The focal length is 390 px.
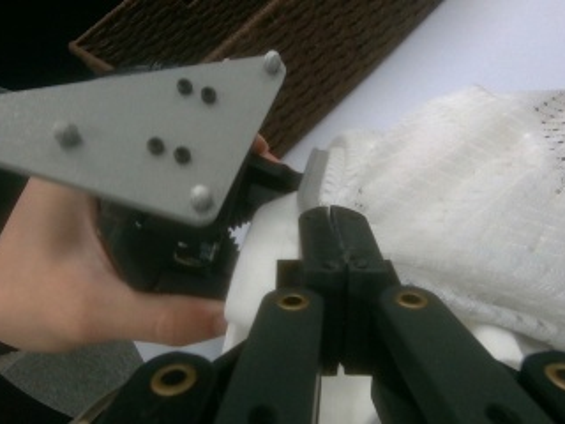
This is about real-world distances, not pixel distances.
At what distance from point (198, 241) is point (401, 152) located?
0.082m

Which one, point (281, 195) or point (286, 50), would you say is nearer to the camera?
point (281, 195)

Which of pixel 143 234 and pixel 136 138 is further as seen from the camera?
pixel 143 234

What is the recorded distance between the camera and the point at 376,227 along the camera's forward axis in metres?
0.125

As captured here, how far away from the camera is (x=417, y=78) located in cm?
35.8

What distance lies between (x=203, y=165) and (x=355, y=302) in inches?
2.09

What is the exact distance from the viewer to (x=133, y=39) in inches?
18.14

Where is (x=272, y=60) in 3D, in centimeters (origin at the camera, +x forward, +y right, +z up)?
(11.3, -0.3, 4.5)

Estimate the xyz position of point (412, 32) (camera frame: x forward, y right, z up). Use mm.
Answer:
(396, 136, 188)

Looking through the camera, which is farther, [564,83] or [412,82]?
[412,82]

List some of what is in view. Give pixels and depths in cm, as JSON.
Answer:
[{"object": "basket", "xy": [334, 45], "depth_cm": 34.3}]

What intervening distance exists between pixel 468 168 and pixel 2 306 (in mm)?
186

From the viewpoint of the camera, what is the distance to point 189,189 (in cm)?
9.9

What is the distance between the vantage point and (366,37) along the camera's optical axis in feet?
1.185

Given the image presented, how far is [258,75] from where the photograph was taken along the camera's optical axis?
0.371 ft

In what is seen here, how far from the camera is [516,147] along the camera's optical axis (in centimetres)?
13.2

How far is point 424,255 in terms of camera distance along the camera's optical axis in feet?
0.361
